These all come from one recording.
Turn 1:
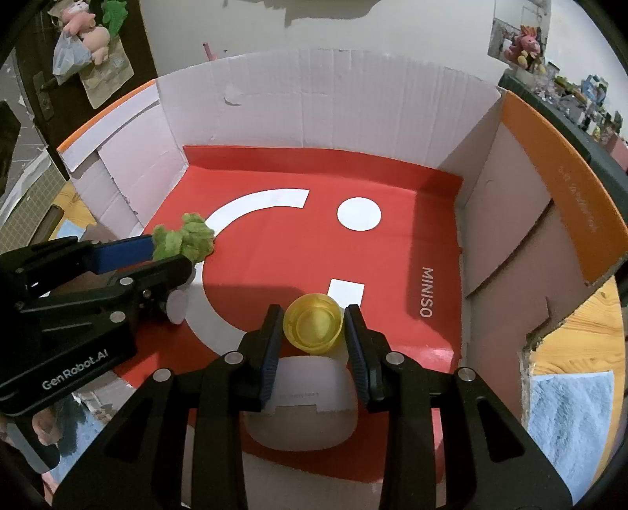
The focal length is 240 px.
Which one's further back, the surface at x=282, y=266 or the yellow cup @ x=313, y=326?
surface at x=282, y=266
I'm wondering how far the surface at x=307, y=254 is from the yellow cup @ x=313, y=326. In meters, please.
0.052
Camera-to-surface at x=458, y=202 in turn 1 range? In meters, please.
0.158
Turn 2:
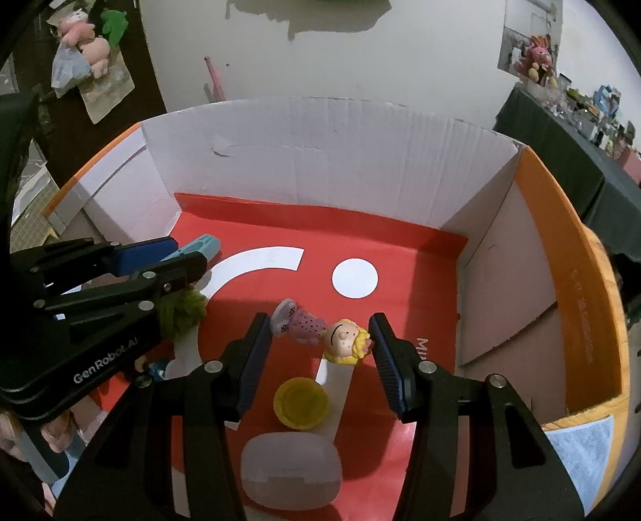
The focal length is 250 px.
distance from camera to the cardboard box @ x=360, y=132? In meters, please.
0.111
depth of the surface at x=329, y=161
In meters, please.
0.130
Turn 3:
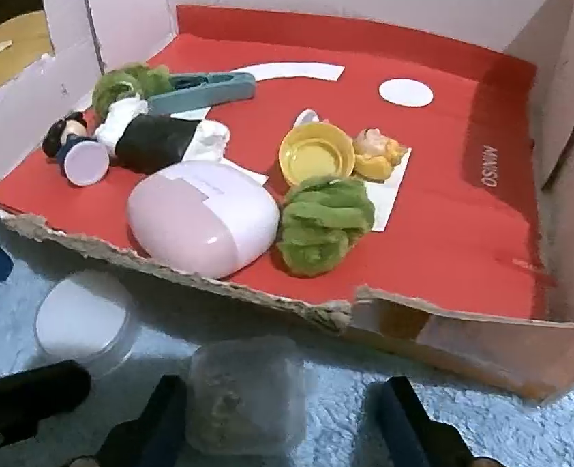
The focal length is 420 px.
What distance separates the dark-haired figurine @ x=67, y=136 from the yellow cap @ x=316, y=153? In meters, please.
0.112
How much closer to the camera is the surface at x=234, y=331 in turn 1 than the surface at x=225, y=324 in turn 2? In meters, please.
0.020
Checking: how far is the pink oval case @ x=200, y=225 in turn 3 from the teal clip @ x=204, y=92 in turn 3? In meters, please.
0.109
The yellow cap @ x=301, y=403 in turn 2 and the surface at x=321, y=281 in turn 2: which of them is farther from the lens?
surface at x=321, y=281 in turn 2
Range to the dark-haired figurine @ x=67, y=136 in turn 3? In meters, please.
0.170
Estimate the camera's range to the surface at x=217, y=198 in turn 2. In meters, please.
0.173
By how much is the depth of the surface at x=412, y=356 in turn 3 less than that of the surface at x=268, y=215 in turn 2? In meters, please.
0.056
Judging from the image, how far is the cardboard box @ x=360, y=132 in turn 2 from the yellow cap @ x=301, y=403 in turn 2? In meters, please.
0.144
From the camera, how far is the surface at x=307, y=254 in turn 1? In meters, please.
0.152
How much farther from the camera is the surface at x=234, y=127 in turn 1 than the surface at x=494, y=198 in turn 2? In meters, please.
0.054
